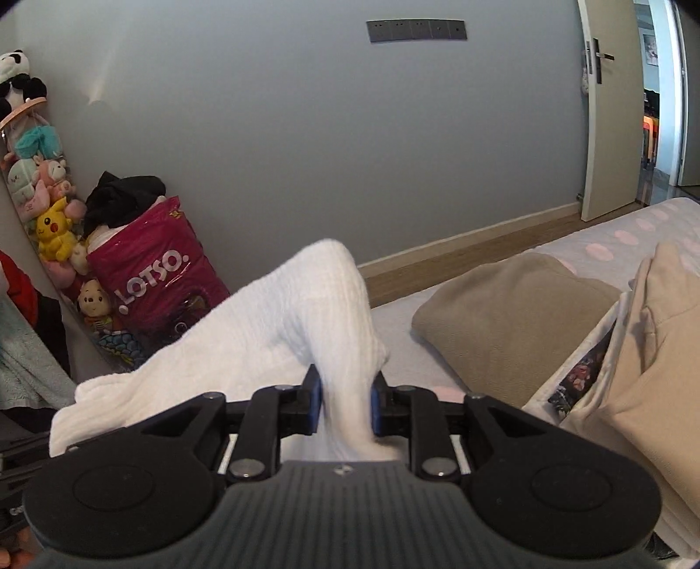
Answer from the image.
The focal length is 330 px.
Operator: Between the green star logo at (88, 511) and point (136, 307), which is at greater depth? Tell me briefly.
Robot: This image doesn't seem to have a green star logo in it.
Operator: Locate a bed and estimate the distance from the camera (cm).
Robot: (613, 237), 60.4 centimetres
